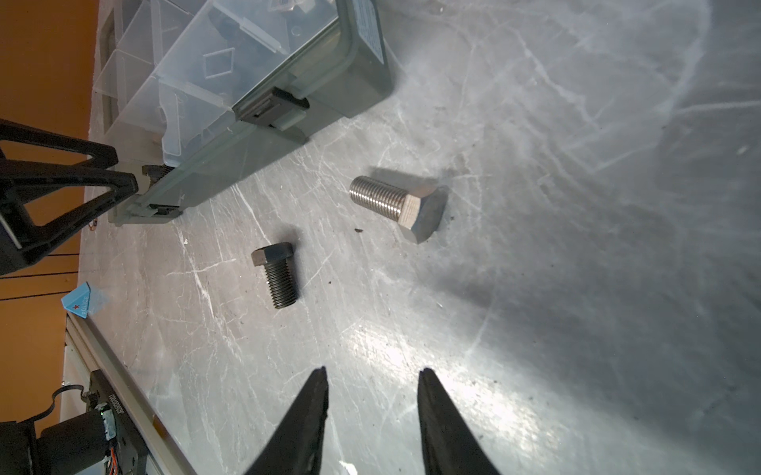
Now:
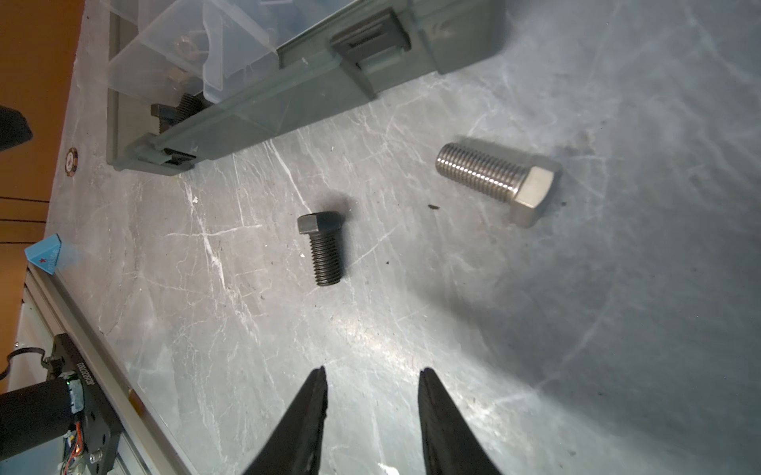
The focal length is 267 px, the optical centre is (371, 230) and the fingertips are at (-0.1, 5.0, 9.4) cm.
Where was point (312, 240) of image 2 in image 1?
[266, 270]
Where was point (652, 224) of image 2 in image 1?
[517, 229]
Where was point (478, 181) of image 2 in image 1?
[378, 207]
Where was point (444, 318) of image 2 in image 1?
[375, 327]
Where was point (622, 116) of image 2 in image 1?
[487, 138]
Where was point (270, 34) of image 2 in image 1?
[223, 97]
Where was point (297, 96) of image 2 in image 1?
[249, 146]
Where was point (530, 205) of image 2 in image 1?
[407, 226]
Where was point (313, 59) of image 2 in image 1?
[235, 127]
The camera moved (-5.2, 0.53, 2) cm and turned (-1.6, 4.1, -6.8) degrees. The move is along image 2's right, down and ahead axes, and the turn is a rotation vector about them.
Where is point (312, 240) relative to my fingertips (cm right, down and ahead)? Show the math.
Same point in image 1: (266, 270)
Lens distortion: small
Corrected for the turn = (266, 270) rotated by (1.6, -4.1, 6.8) degrees = (240, 249)
Disparity in x = 240 - 312 = -72 px
Pixels from centre = 240 - 371 = -131 px
Depth = (focal length * move right - pixels from centre * move ahead) / disparity = (267 * (-5.2) - (-131) * 2) / (-72) = (-1388.4 - (-262)) / (-72) = -1126.4 / (-72) = 15.6 cm
Right of the camera = (x - centre x) * depth / focal length = (312 - 371) * 15.6 / 267 = -3.4 cm
Down from the camera = (y - centre y) * depth / focal length = (240 - 230) * 15.6 / 267 = 0.6 cm
Offset = (right, down, depth) - fingertips = (-3.4, 0.6, 15.6) - (-0.1, 5.0, 9.4) = (-3.3, -4.4, 6.2) cm
Is that point where the fingertips would close? no
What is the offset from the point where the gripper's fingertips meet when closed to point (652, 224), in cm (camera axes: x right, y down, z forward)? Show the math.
Same point in image 1: (517, 229)
Lens distortion: small
Corrected for the turn = (517, 229) rotated by (1.6, -4.1, 6.8) degrees = (493, 237)
Disparity in x = 493 - 652 = -159 px
Pixels from centre = 493 - 371 = 122 px
Depth = (focal length * move right - pixels from centre * move ahead) / disparity = (267 * (-5.2) - 122 * 2) / (-159) = (-1388.4 - 244) / (-159) = -1632.4 / (-159) = 10.3 cm
Right of the camera = (x - centre x) * depth / focal length = (652 - 371) * 10.3 / 267 = 10.8 cm
Down from the camera = (y - centre y) * depth / focal length = (224 - 230) * 10.3 / 267 = -0.2 cm
Offset = (right, down, depth) - fingertips = (10.8, -0.2, 10.3) - (-0.1, 5.0, 9.4) = (10.9, -5.2, 0.9) cm
Is that point where the fingertips would close? no
